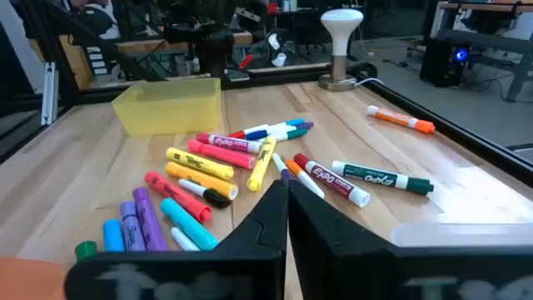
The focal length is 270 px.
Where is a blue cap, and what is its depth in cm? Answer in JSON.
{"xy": [113, 241], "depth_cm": 26.4}
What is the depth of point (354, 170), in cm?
34.9
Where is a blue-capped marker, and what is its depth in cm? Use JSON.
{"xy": [181, 219], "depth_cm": 28.7}
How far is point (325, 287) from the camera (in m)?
0.063
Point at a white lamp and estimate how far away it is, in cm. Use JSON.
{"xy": [341, 20], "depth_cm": 59.0}
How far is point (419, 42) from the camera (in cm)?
441.0
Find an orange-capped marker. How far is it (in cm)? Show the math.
Location: (425, 126)
Endpoints: (368, 110), (435, 129)
Span in pixels = √((435 − 368)² + (129 − 110)²) = 70 px
Actual span ≈ 11.9 cm
Distance = focal length × actual span ÷ span in pixels = 270 × 11.9 ÷ 70 = 45.9 cm
